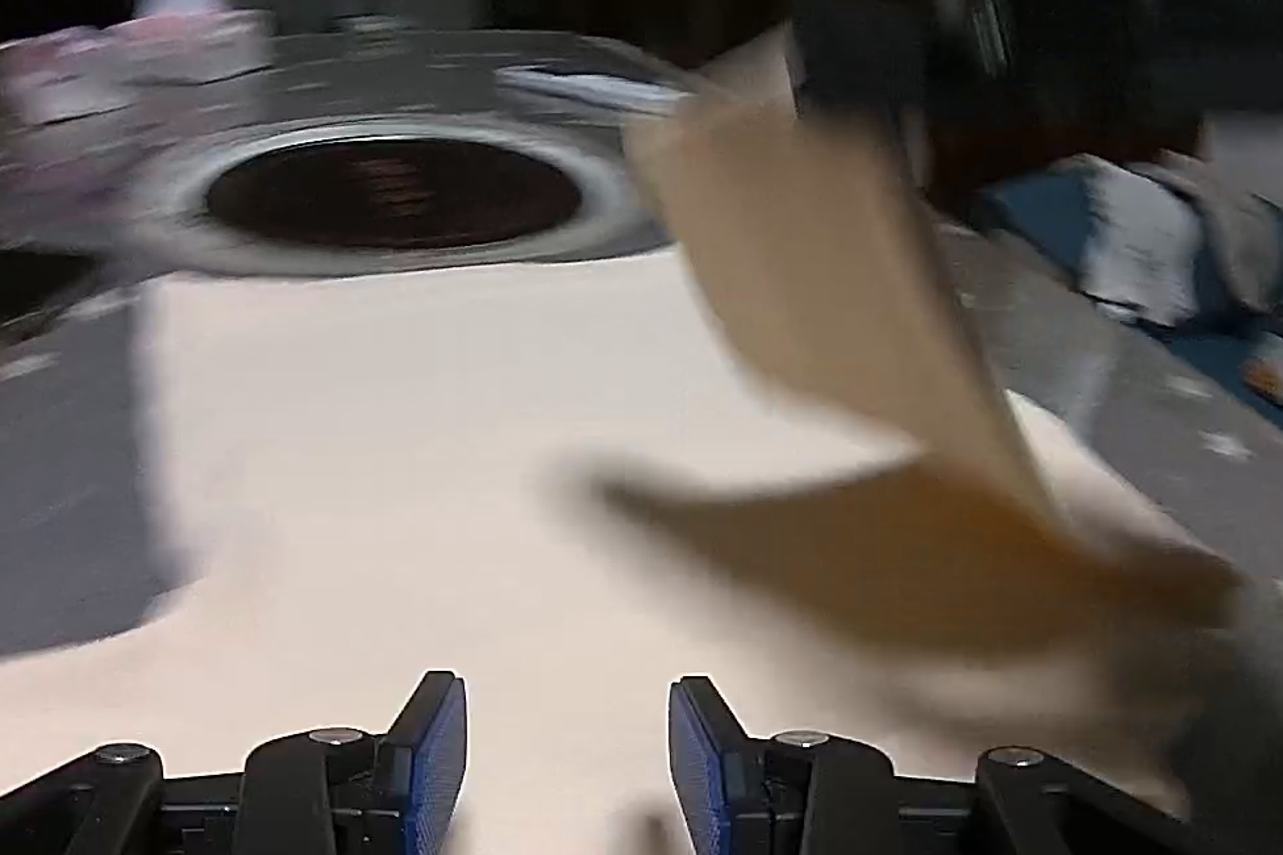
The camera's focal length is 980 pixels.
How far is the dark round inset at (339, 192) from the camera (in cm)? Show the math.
Actual size ~ 22.5 cm
Opposite edges: (205, 192), (582, 192)
Size in pixels = 582 - 205 = 377 px
Distance = focal length * actual size / size in pixels = 980 * 22.5 / 377 = 58.5 cm
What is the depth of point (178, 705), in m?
0.21
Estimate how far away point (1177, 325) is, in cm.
121.8
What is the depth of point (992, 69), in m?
0.13
